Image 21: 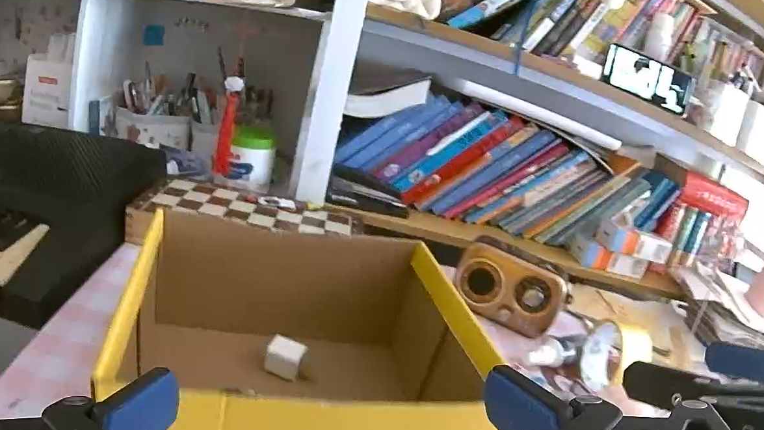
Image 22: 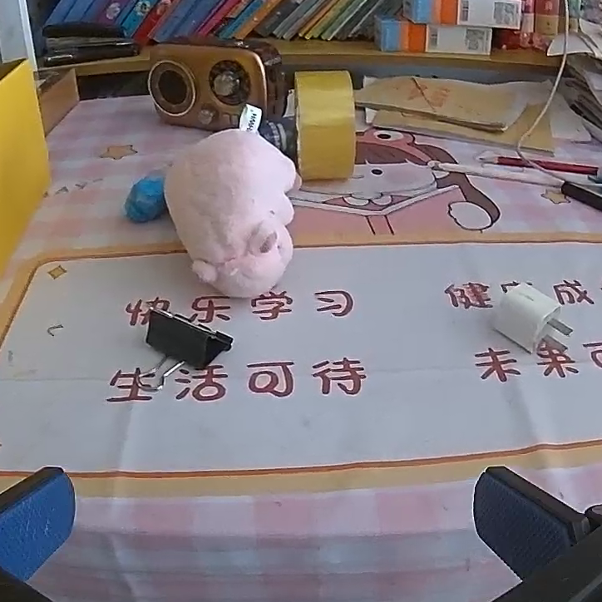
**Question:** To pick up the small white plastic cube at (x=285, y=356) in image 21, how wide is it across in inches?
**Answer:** 1.3

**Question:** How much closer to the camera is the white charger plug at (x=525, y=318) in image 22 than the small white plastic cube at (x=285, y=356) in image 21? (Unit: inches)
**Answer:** 2.8

